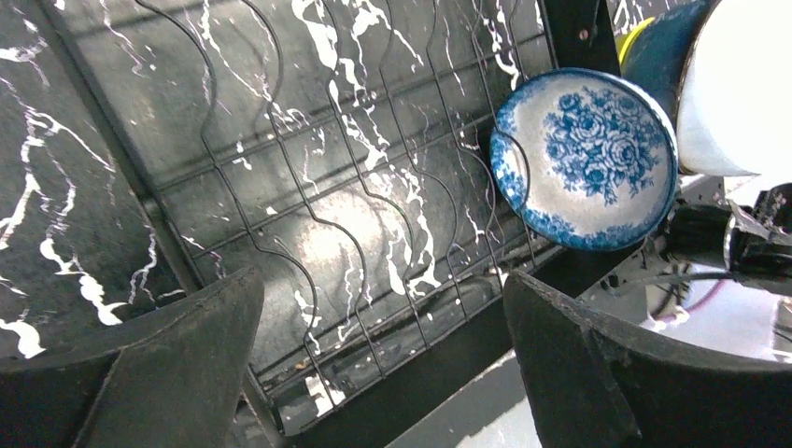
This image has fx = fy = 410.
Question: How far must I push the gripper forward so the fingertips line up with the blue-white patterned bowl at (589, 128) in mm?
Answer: Approx. 133 millimeters

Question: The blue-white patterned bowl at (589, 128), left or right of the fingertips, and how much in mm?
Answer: Right 132 millimeters

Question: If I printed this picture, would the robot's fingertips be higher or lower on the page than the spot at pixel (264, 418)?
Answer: Higher

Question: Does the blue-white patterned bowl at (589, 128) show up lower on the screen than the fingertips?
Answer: No

